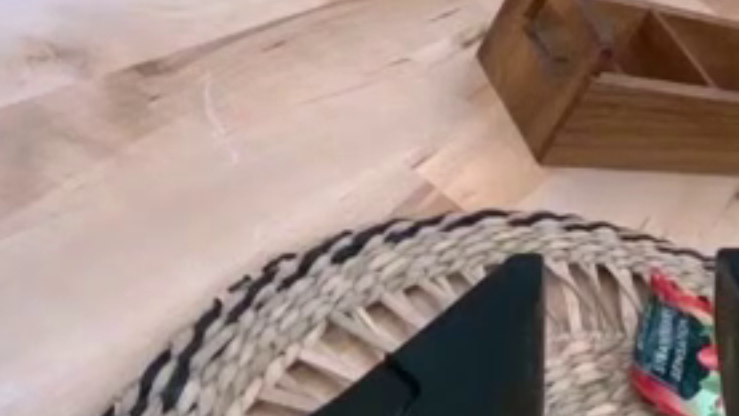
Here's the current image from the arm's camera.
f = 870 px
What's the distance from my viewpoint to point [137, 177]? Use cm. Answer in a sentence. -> In this image, the depth of point [137, 177] is roughly 29.3 cm.
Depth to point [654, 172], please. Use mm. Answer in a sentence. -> From the viewpoint of this photo, point [654, 172] is 405 mm away.
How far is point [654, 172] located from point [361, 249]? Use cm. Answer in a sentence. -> Measured in 3D, the distance from point [654, 172] to point [361, 249] is 17.8 cm.
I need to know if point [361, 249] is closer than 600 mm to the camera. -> Yes.
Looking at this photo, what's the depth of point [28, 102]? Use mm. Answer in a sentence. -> The camera sees point [28, 102] at a depth of 301 mm.
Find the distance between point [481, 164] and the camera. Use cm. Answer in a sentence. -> From the lens, point [481, 164] is about 36.0 cm away.
